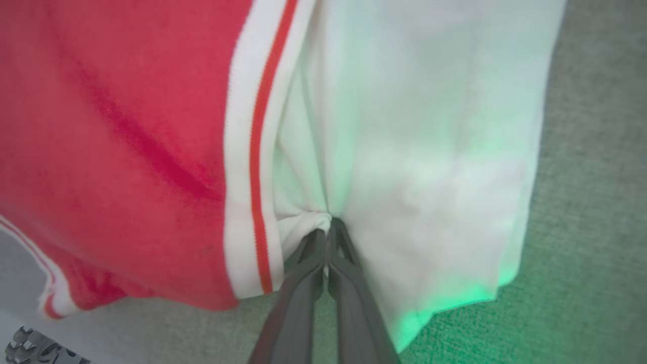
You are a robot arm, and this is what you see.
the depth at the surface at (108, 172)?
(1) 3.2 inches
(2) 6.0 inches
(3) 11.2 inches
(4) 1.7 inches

1

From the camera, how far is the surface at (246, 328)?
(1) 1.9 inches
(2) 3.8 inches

2

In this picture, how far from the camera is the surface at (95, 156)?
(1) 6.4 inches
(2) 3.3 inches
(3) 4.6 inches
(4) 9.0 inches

2

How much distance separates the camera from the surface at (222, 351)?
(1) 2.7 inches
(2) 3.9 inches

2

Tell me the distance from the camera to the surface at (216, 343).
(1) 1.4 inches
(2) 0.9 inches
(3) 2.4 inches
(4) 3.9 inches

4

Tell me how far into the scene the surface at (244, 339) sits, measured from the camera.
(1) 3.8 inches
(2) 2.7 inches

1

